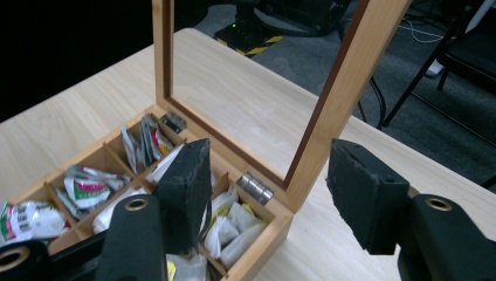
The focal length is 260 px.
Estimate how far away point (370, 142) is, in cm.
38.3
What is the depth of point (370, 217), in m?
0.071
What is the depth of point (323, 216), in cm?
31.7
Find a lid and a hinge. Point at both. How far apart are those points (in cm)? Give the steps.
Lid: pixel (243, 123), depth ≈ 27.3 cm
Hinge: pixel (250, 184), depth ≈ 26.4 cm
Gap across the image ≈ 6.4 cm
Depth gap = 27.3 − 26.4 = 0.9 cm
Total distance = √(gap across the image² + depth gap²) = √(6.4² + 0.9²) = 6.5 cm
